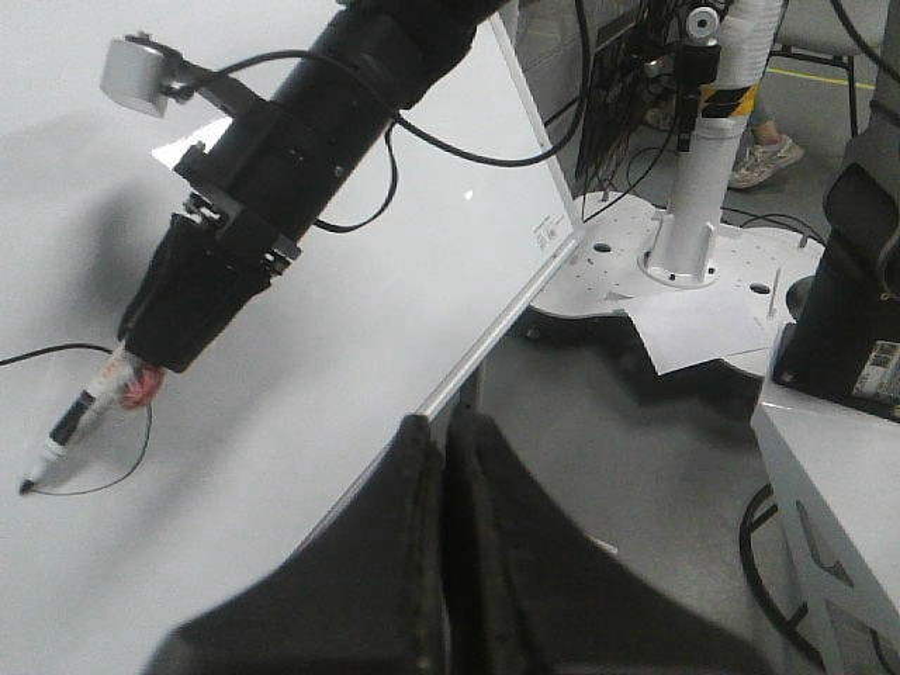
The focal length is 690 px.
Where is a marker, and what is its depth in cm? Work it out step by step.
Location: (107, 386)
Opposite edges: (20, 494), (131, 356)
Span in pixels = sqrt((131 - 20)^2 + (494 - 356)^2) = 177 px
Real span: about 9.0 cm
Depth = focal length * real span / span in pixels = 690 * 9.0 / 177 = 35.1 cm
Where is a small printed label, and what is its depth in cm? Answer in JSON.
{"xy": [879, 378], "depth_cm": 47.7}
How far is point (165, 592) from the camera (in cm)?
40.0
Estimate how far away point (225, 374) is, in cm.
44.4
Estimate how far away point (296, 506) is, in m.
0.472
